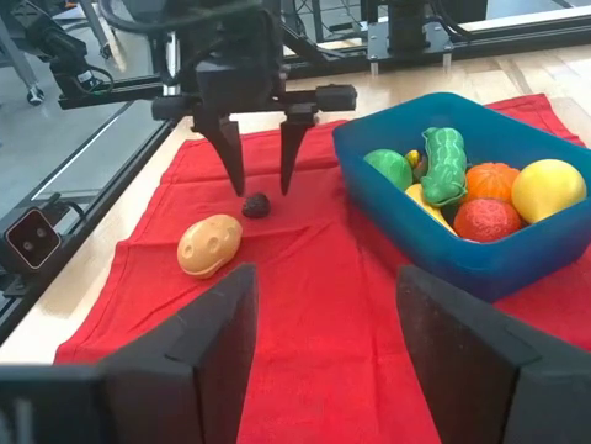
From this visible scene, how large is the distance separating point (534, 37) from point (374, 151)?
406 mm

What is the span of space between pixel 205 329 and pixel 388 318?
0.711 ft

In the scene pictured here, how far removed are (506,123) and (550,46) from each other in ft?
1.253

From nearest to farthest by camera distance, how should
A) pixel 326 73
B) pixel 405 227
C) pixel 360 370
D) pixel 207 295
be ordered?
pixel 207 295, pixel 360 370, pixel 405 227, pixel 326 73

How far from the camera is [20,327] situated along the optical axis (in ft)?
1.055

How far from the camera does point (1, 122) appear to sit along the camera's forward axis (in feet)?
11.504

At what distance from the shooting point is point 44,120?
3.339 metres

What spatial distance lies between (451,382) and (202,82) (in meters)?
0.270

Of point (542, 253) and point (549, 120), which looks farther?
point (549, 120)

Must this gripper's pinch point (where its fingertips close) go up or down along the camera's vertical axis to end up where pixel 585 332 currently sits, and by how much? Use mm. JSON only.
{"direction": "down", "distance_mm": 47}

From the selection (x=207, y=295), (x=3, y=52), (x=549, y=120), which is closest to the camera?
(x=207, y=295)

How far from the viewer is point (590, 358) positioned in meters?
0.061

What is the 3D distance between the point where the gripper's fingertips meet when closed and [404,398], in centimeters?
14.7

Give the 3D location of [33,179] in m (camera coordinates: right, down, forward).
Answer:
(-1.657, -0.269, 2.484)

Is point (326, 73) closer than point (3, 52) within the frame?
Yes

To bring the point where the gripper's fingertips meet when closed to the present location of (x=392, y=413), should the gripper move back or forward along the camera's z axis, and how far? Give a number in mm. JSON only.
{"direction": "forward", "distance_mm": 108}

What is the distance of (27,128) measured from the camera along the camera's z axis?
10.649ft

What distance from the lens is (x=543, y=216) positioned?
0.839ft

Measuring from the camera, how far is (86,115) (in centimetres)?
325.3

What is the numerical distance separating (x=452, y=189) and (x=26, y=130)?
3.814 m

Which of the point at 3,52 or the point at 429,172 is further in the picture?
the point at 3,52

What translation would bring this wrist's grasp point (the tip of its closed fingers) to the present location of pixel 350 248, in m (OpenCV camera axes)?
(0.034, 0.003, 0.214)

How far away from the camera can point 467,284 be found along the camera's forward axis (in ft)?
0.806

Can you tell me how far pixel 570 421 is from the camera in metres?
0.049

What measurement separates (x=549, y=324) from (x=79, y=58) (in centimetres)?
81.9

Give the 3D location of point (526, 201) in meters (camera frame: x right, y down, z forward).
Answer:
(0.156, -0.014, 0.268)

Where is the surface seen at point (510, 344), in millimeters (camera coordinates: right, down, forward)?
(35, 20, 64)
